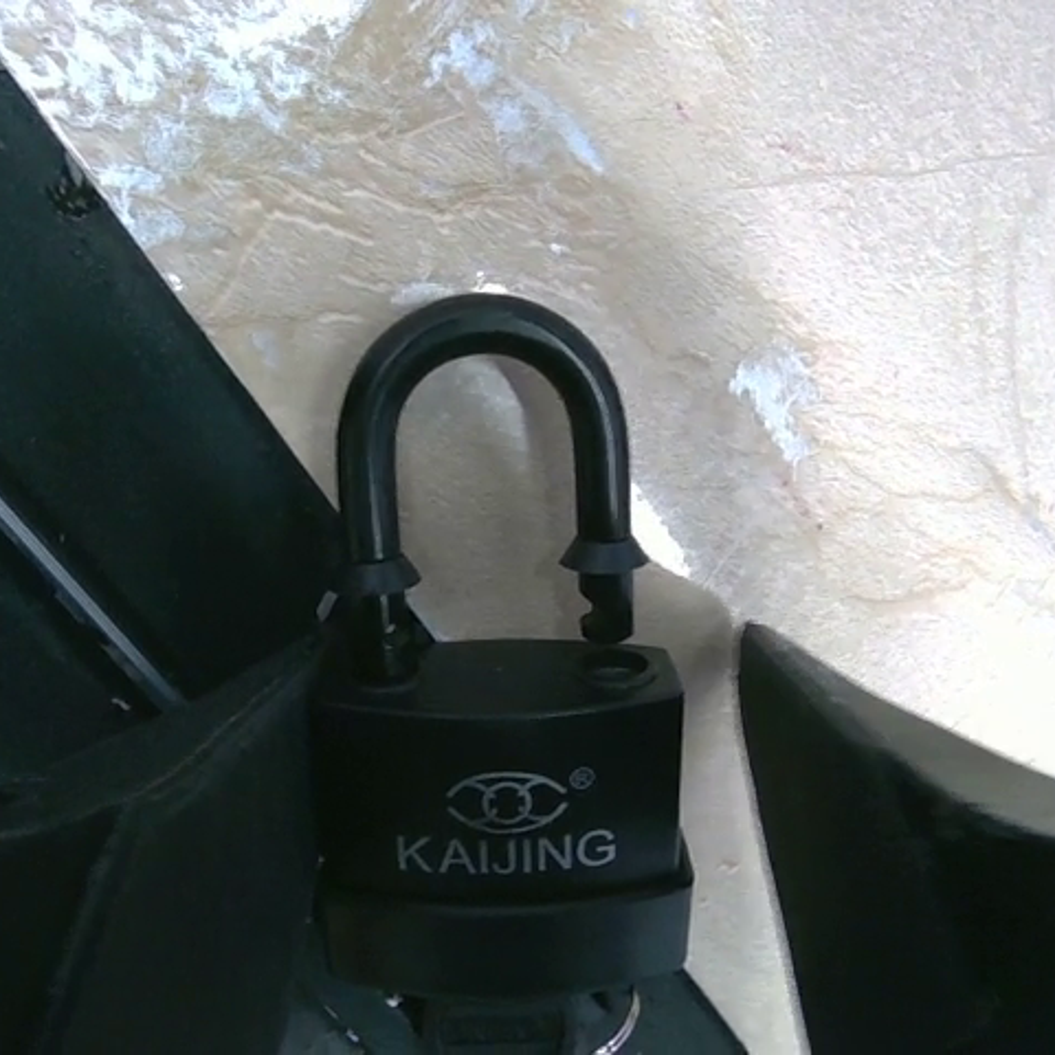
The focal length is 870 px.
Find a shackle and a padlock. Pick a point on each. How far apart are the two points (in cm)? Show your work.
Shackle: pixel (473, 324), depth ≈ 11.8 cm
Padlock: pixel (508, 862), depth ≈ 11.4 cm
Offset across the image ≈ 7.2 cm
Depth offset = 11.8 - 11.4 = 0.4 cm
Straight-line distance = sqrt(offset across the image^2 + depth offset^2) = sqrt(7.2^2 + 0.4^2) = 7.2 cm
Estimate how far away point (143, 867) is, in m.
0.076
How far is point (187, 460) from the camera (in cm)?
12.1
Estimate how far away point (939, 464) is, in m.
0.157
